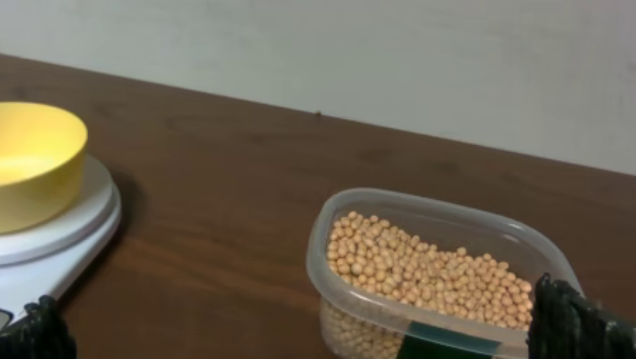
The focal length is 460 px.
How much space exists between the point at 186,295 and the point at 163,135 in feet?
0.806

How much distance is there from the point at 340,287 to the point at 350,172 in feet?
0.863

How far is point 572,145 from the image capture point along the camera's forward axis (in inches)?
23.04

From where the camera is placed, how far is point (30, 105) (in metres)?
0.336

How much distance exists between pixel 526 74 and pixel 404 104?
142 mm

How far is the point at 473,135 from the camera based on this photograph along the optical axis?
0.596 m

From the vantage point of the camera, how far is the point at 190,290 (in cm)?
32.2

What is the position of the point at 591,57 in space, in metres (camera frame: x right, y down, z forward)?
(0.305, -0.137, 0.531)

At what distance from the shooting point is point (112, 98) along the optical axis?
567mm

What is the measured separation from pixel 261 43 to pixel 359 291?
41.5 centimetres

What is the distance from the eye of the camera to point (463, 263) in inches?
12.79

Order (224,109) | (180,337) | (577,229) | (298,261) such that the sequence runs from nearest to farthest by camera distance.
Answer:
(180,337), (298,261), (577,229), (224,109)

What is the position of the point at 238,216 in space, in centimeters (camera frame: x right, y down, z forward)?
(-7.1, 3.3, 40.5)

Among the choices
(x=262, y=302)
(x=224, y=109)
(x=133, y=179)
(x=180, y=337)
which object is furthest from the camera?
(x=224, y=109)

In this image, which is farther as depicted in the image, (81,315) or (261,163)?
(261,163)

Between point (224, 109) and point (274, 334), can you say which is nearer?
point (274, 334)

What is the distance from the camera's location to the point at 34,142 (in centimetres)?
33.6

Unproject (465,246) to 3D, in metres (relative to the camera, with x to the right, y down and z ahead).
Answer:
(0.104, 0.047, 0.336)

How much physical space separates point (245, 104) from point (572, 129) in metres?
0.410

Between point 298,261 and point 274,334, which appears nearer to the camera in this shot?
point 274,334

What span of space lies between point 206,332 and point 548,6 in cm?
48.3

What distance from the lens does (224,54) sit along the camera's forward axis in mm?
590

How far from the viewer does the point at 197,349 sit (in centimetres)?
28.3
